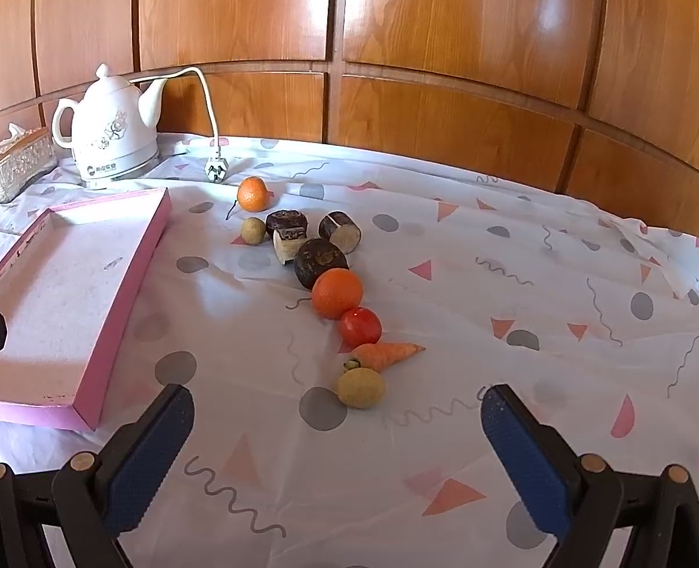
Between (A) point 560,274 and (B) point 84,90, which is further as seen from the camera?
(B) point 84,90

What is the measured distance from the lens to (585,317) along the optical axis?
29.8cm

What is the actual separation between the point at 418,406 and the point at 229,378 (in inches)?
4.92

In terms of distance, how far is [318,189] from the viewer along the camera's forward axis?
41.7 centimetres

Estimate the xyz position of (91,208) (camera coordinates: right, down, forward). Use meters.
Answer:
(-0.320, -0.094, 0.350)

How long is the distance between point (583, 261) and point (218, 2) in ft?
2.12

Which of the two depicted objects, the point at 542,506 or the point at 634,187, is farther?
the point at 634,187

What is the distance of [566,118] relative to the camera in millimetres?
425

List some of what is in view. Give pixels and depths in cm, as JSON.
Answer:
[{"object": "small orange tangerine", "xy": [252, 194], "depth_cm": 37.4}, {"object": "short orange carrot", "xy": [391, 354], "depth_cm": 24.0}, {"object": "yellowish round fruit", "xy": [361, 387], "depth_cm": 20.9}, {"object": "small tan round fruit", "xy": [252, 230], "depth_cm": 33.4}, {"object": "red tomato", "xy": [361, 328], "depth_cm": 24.7}, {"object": "white tablecloth", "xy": [460, 237], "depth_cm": 39.3}]

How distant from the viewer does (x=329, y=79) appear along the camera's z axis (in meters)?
0.48

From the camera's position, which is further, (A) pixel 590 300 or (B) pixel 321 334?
(A) pixel 590 300

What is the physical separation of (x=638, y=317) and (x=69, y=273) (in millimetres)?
584

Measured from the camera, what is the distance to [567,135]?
438mm

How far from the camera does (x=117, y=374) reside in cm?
20.3

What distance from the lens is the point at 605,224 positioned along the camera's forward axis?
463 millimetres

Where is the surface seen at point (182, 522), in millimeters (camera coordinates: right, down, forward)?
(-85, 124, 139)

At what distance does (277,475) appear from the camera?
0.17 m

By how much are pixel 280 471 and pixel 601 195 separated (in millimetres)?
603
